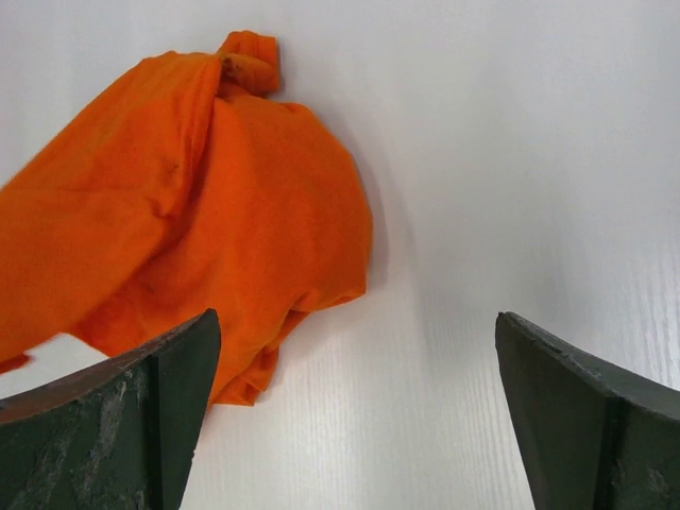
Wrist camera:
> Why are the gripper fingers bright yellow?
They aren't yellow; the gripper fingers are dark, close to black.
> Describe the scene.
A bright orange piece of fabric lies bunched up on a plain, pale surface, running off the left edge of the view. Two dark gripper fingers reach in from the lower corners. The right side of the surface is empty.
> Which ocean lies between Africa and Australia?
The Indian Ocean lies between Africa and Australia.
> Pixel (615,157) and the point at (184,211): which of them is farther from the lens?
The point at (184,211)
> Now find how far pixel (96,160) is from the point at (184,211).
Approx. 0.056 meters
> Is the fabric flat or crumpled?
Crumpled and partly folded over
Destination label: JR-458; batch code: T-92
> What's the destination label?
JR-458
